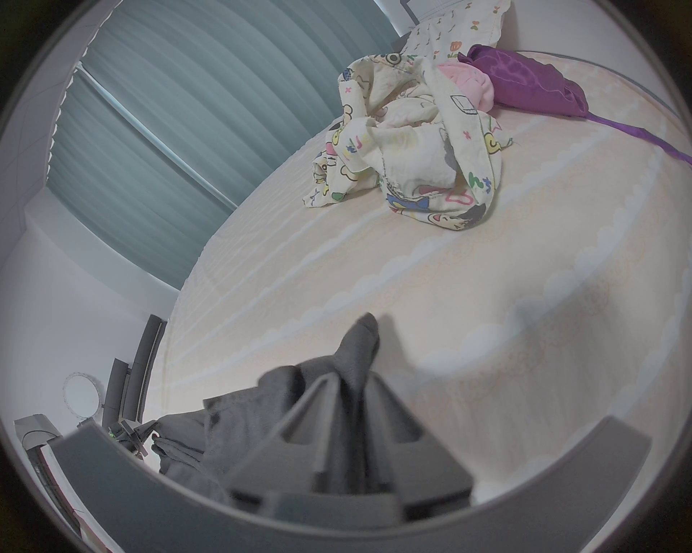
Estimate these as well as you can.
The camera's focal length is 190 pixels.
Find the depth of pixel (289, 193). ~44.2 centimetres
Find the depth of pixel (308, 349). ~15.1 centimetres
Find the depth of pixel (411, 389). ~9.4 centimetres
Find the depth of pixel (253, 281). ~29.1 centimetres
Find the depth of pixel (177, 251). ~157.6 centimetres
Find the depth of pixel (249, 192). ~134.8 centimetres
